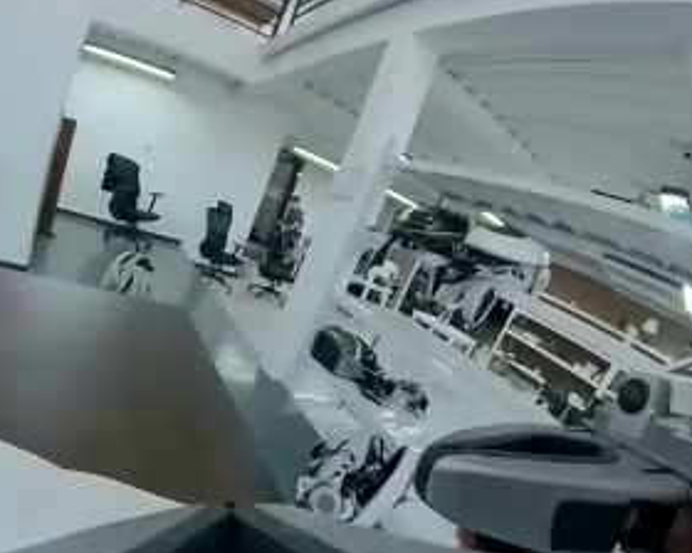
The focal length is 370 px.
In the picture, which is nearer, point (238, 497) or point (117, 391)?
point (238, 497)

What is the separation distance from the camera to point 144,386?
0.538m

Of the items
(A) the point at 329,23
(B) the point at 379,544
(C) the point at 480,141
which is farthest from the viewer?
(C) the point at 480,141

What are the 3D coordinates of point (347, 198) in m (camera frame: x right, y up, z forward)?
(0.017, 0.512, 2.522)

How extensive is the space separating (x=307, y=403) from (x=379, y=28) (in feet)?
9.117

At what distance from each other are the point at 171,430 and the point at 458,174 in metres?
1.831

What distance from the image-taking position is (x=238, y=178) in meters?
5.435

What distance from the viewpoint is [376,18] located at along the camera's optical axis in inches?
105.23

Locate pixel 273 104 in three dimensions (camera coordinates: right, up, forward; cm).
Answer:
(-98.6, 264.0, 548.0)

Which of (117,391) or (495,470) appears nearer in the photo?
(495,470)

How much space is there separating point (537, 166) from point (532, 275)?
3422 millimetres

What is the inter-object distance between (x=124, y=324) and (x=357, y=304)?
6.243 ft

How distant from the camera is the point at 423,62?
8.066ft

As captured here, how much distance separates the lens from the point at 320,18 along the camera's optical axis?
320.2 cm

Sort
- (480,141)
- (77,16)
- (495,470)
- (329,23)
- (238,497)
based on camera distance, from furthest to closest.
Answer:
(480,141) → (329,23) → (77,16) → (238,497) → (495,470)

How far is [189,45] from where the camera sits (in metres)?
3.732

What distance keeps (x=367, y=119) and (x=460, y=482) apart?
2.643 metres

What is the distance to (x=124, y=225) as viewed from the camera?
4.480 meters

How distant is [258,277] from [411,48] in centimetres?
388.3

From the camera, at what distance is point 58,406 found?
0.382 meters

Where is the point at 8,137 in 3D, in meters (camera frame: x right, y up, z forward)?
(-2.220, 1.087, 1.839)

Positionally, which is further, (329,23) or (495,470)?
(329,23)

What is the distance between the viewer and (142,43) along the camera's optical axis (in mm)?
3625
